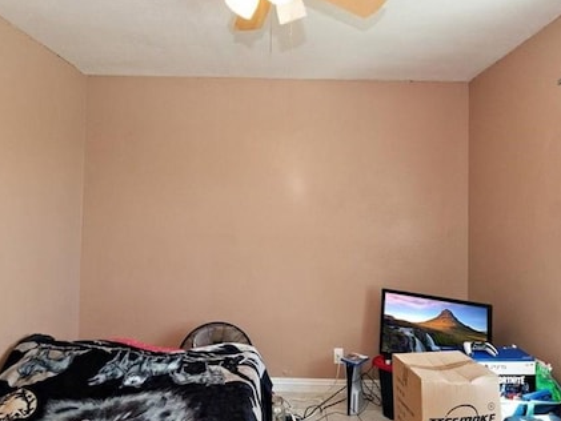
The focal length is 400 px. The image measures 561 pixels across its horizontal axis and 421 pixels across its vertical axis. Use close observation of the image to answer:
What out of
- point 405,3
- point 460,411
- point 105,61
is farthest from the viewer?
point 105,61

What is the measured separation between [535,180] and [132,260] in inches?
116

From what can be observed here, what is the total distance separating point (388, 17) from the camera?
214 cm

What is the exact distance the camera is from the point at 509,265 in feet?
8.54

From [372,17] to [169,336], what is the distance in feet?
9.07

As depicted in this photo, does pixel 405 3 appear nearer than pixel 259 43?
Yes

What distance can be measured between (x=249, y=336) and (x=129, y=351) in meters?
1.03

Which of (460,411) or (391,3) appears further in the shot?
(391,3)

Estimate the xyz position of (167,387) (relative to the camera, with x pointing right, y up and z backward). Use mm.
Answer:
(-615, -959, -2244)

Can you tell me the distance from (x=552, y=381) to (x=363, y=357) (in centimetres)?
121

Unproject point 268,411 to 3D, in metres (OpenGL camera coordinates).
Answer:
(-0.07, -1.23, -2.52)

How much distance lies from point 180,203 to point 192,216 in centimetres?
15

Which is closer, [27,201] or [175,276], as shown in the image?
[27,201]

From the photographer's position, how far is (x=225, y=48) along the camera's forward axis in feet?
8.72

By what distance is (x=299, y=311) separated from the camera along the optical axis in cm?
328

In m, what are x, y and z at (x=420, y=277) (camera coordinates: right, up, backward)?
(1.14, -0.54, -3.24)

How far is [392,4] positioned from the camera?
2.00 metres

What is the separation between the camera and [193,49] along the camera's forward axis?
2.69m

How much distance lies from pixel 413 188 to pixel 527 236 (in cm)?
100

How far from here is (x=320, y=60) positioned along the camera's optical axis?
9.22ft

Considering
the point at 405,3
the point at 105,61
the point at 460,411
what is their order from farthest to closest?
the point at 105,61
the point at 405,3
the point at 460,411

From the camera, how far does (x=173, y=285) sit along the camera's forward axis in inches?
130

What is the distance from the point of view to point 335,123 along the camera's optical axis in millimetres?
3242
